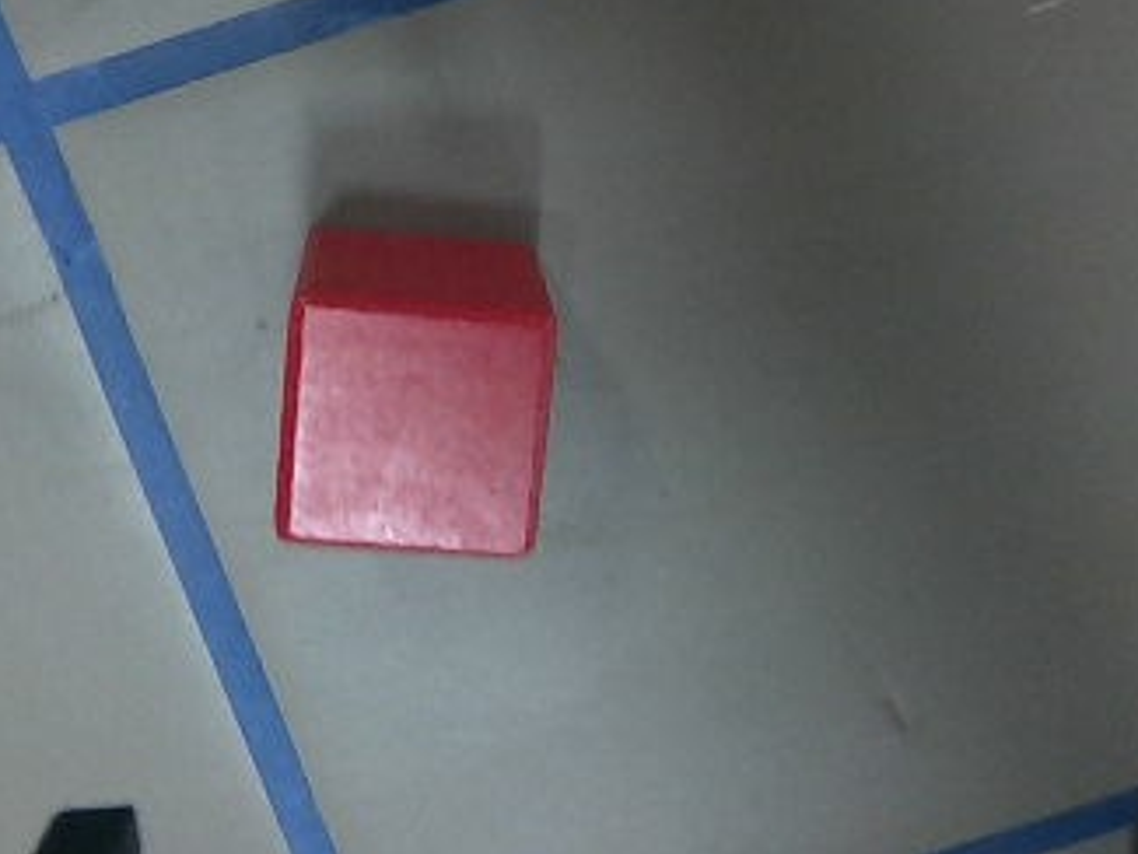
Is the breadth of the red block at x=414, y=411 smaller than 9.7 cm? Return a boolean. True
